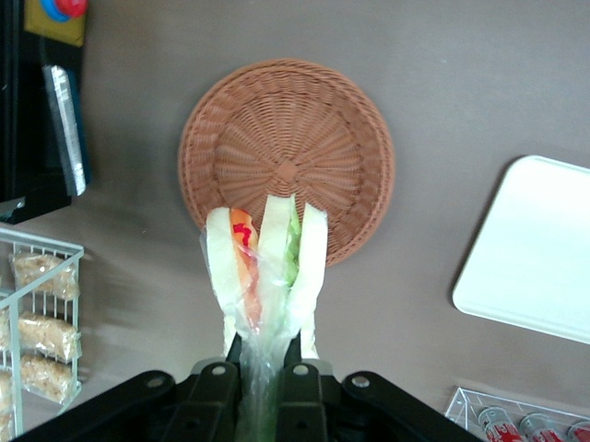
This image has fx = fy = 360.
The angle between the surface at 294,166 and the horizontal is 2°.
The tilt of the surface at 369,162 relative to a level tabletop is 55°.
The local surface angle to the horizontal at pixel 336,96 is 63°.
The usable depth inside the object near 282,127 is 1.8 in.
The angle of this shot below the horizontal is 72°.
